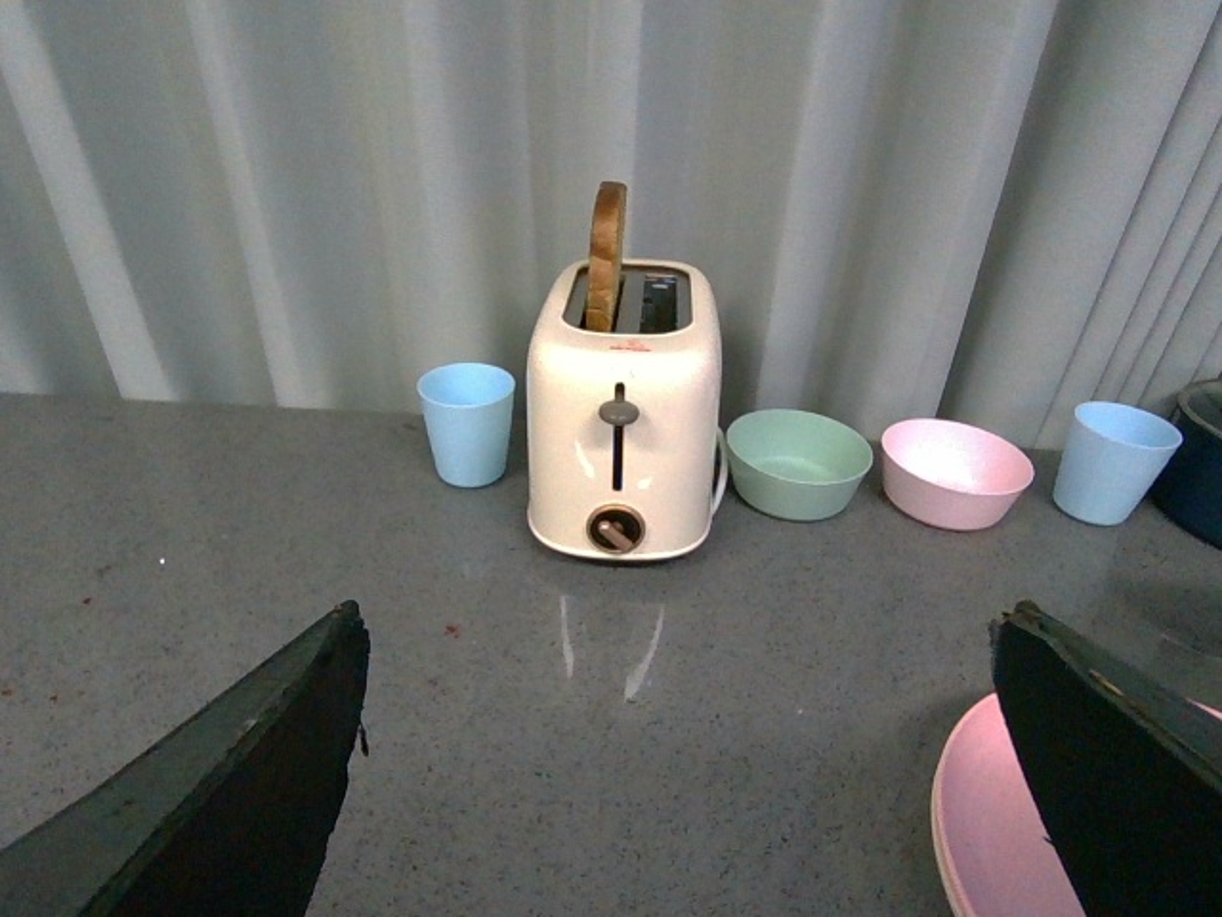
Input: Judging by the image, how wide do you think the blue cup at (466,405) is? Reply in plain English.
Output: Measured across, the blue cup at (466,405) comes to 6.4 centimeters.
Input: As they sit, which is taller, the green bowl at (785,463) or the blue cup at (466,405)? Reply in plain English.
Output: The one that's taller is the blue cup.
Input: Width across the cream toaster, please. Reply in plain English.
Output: The true width of the cream toaster is 12.2 centimeters.
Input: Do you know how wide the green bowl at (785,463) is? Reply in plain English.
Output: The green bowl at (785,463) measures 11.3 centimeters across.
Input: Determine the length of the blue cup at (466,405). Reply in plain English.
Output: In the real world, the longest dimension of the blue cup at (466,405) is about 10.9 centimeters.
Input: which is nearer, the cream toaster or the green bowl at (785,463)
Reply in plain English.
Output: Checking the cream toaster against the green bowl at (785,463), the one with less depth is the cream toaster.
